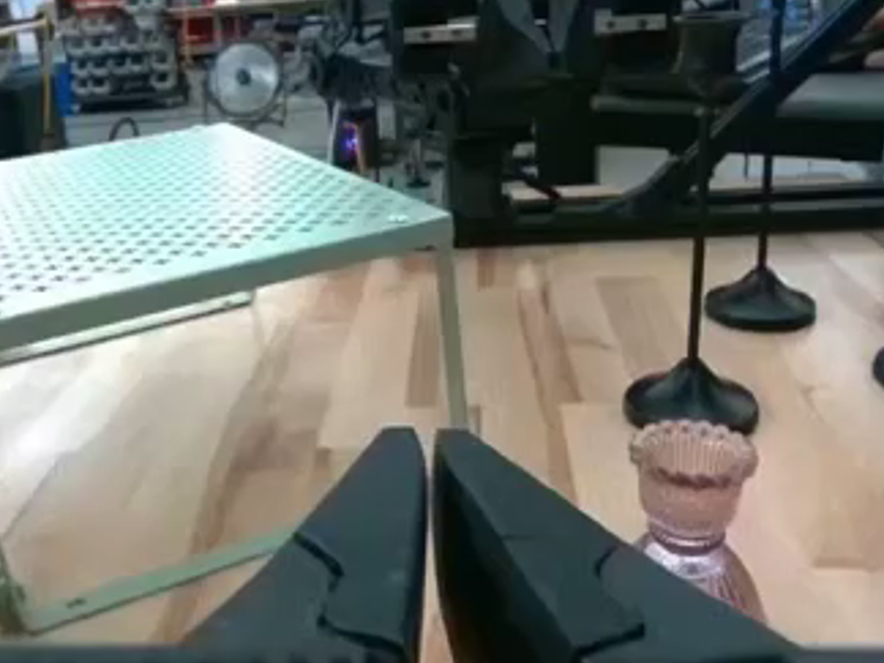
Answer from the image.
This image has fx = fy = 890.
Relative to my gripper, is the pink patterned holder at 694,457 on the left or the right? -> Right.
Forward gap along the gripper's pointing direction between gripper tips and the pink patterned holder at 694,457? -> 15.3 cm.
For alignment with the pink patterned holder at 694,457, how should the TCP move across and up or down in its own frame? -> Right: 10.1 cm, then down: 8.5 cm.
